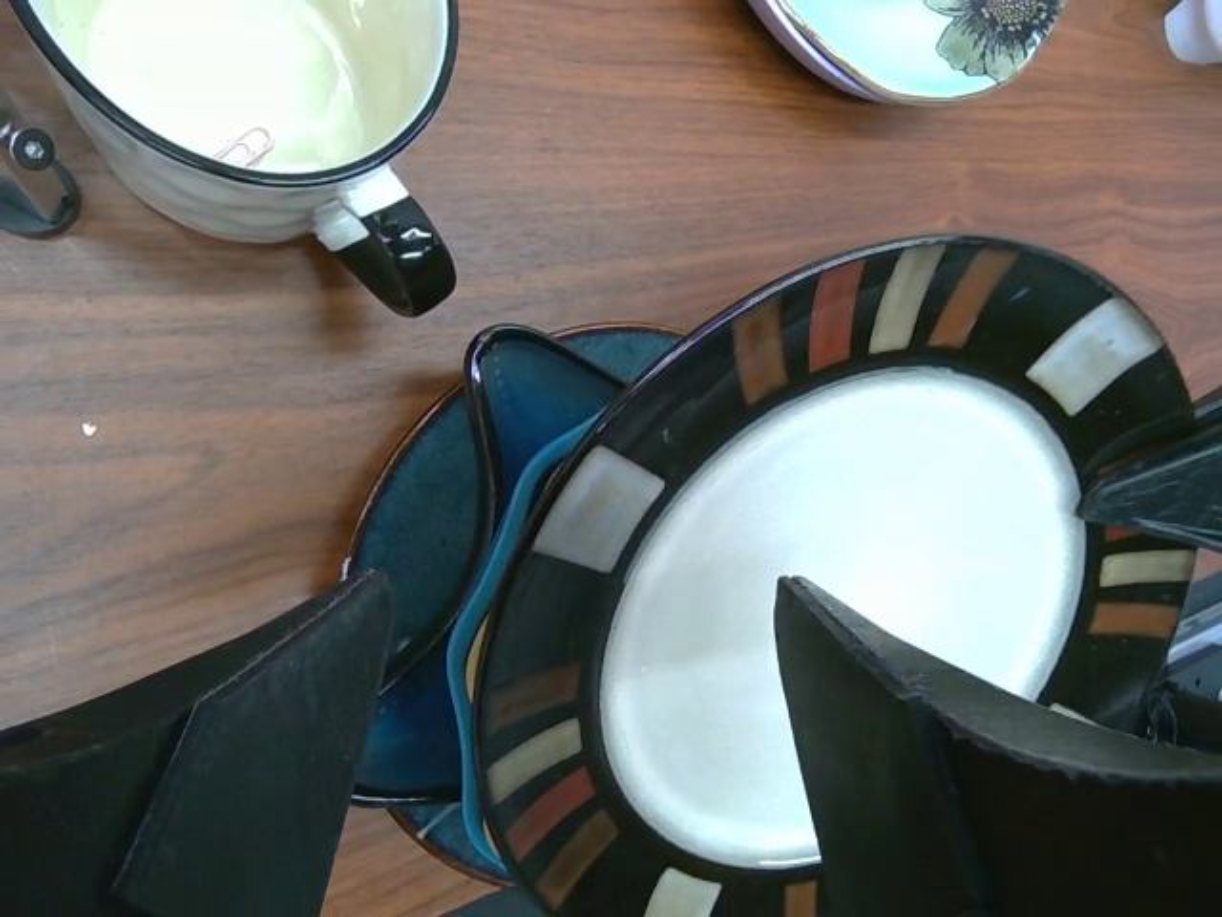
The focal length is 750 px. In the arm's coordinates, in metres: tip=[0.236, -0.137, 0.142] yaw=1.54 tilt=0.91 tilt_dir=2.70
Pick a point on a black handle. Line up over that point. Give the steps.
Black handle: at (405, 266)
Spot straight below the gripper: (554, 575)
Offset right in the image ≈ -0.023 m
Offset up in the image ≈ 0.072 m
Image right, in the arm's axes = (cos(yaw), sin(yaw)) = (cos(1.54), sin(1.54)) = (0.031, 1.000)
Image up, in the arm's axes = (-sin(yaw), cos(yaw)) = (-1.000, 0.031)
Move = offset right × image right + offset up × image up = -0.023 × (0.031, 1.000) + 0.072 × (-1.000, 0.031) = (-0.073, -0.021) m
New position = tip + move = (0.236, -0.137) + (-0.073, -0.021) = (0.163, -0.158) m
Distance to move = √((-0.073)² + (-0.021)²) = 0.076 m
Already lined up (within 0.02 m)? 0.076 ≥ 0.02, so no
